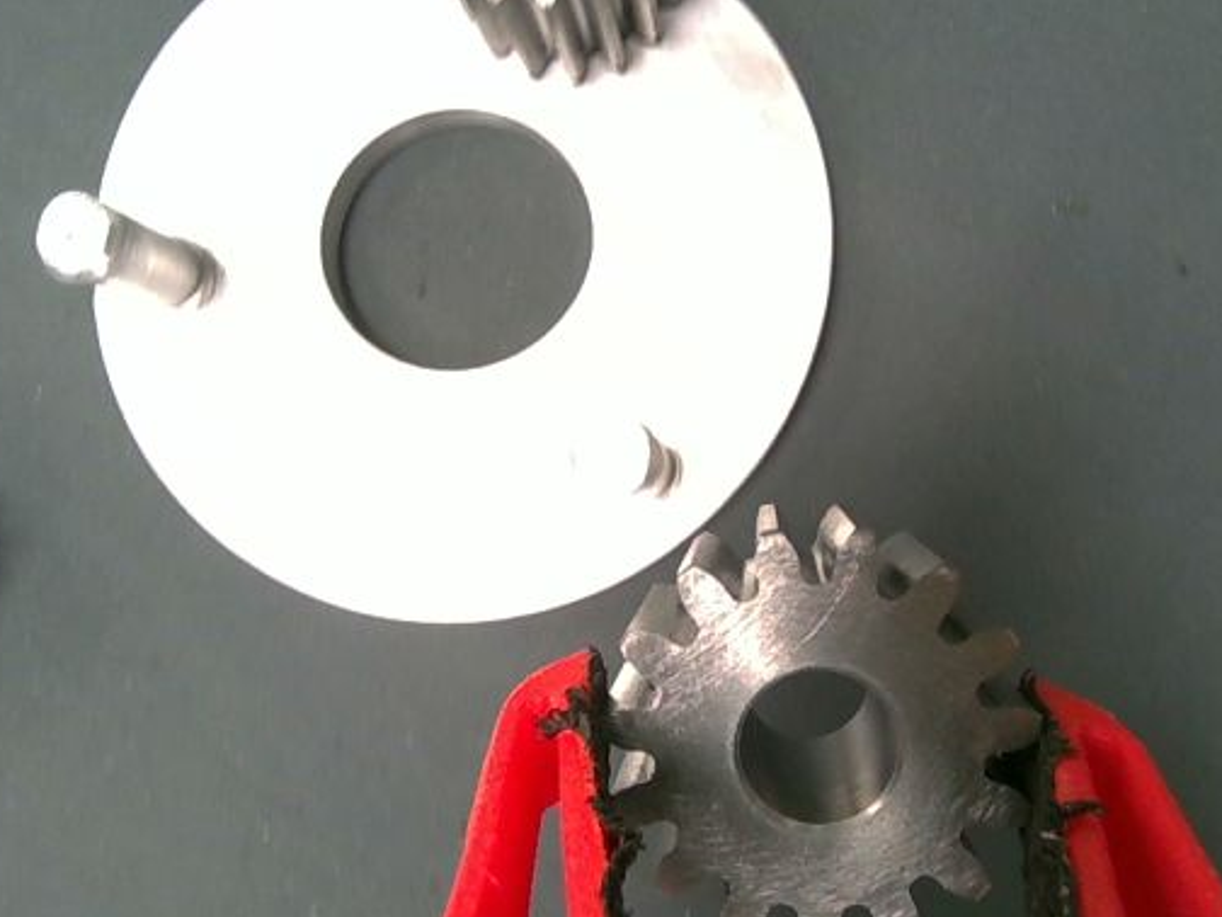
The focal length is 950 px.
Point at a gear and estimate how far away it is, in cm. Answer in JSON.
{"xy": [820, 758], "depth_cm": 9.5}
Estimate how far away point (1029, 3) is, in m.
0.18
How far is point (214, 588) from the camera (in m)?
0.17
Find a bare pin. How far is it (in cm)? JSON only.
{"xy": [648, 462], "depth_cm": 15.4}
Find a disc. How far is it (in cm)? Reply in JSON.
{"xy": [253, 423], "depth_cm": 16.6}
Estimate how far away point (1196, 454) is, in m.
0.17
